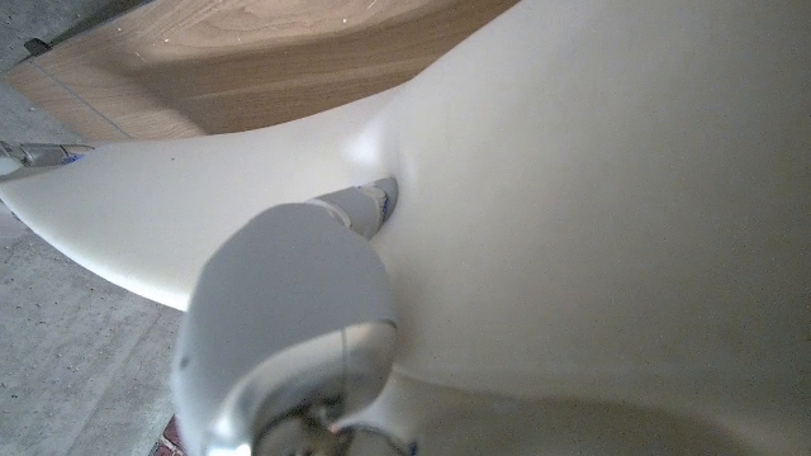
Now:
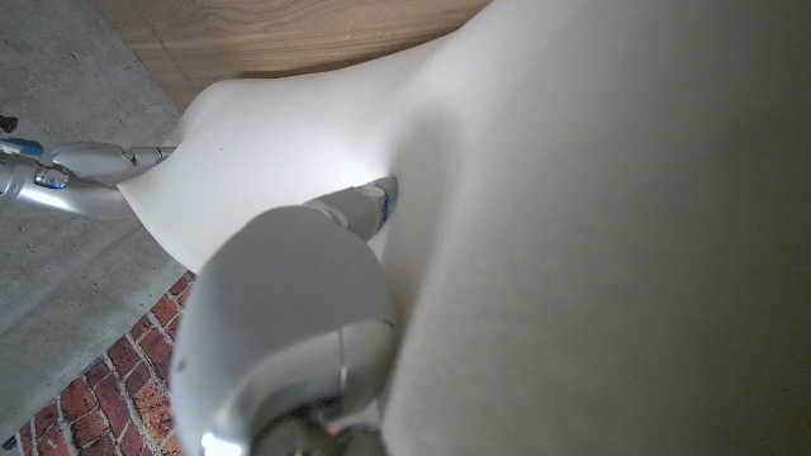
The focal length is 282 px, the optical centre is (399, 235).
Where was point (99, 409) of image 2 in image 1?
out of view
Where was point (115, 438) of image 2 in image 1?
out of view
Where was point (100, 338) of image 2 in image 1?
[151, 424]
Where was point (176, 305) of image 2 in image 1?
hidden
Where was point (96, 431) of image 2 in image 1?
out of view
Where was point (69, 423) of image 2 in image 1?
out of view
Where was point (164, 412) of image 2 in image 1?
out of view
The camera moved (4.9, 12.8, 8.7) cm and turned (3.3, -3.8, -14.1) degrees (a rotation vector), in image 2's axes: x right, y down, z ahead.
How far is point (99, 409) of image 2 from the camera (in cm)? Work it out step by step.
Same point in image 1: out of view, so can't triangulate
Depth by eye ≈ 73.6 cm
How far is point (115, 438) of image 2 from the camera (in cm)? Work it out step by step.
Same point in image 1: out of view, so can't triangulate
Depth by eye ≈ 67.9 cm
